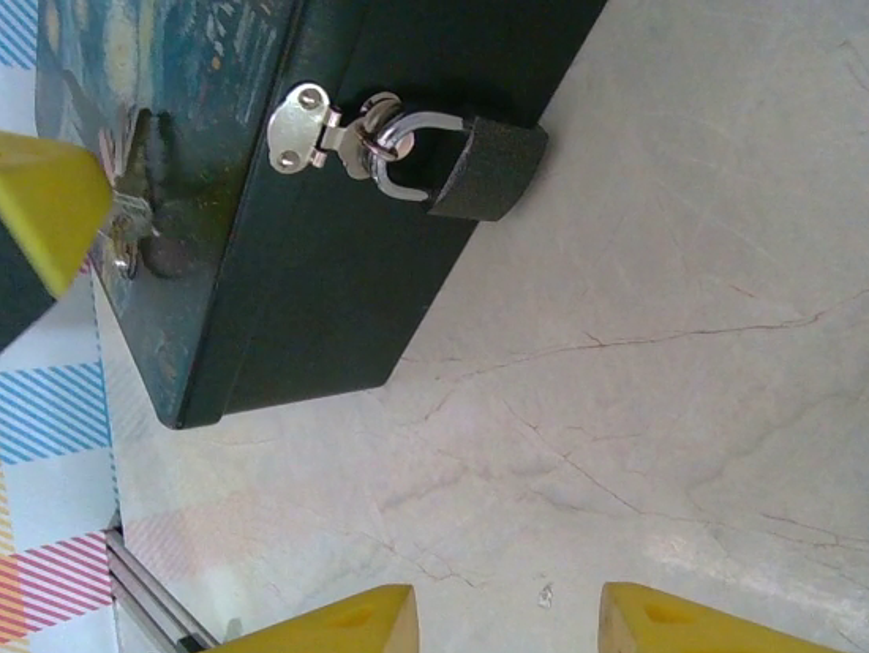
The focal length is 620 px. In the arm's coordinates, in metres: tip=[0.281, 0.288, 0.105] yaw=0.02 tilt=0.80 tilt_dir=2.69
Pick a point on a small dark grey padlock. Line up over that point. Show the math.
Small dark grey padlock: at (498, 162)
Where the gripper would land: (750, 480)
Gap right in the picture ≈ -0.062 m
Gap up in the picture ≈ 0.085 m
Picture right, in the arm's axes = (cos(yaw), sin(yaw)) = (cos(0.02), sin(0.02)) = (1.000, 0.020)
Picture up, in the arm's axes = (-sin(yaw), cos(yaw)) = (-0.020, 1.000)
Move = gap right × picture right + gap up × picture up = -0.062 × (1.000, 0.020) + 0.085 × (-0.020, 1.000) = (-0.064, 0.084) m
New position = tip + move = (0.281, 0.288) + (-0.064, 0.084) = (0.217, 0.372) m
Length of the move = √((-0.064)² + 0.084²) = 0.106 m
Already lined up (within 0.02 m)? 0.106 ≥ 0.02, so no
